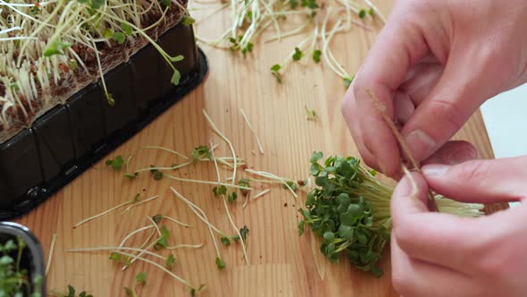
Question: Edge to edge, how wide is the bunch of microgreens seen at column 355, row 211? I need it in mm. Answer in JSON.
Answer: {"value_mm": 56}

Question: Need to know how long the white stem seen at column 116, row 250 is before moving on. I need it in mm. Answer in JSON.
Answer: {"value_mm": 59}

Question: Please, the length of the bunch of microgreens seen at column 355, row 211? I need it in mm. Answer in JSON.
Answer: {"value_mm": 101}

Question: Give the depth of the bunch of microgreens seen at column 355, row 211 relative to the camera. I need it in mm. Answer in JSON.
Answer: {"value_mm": 562}

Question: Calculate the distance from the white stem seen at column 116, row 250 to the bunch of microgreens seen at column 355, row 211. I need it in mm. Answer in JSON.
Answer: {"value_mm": 143}

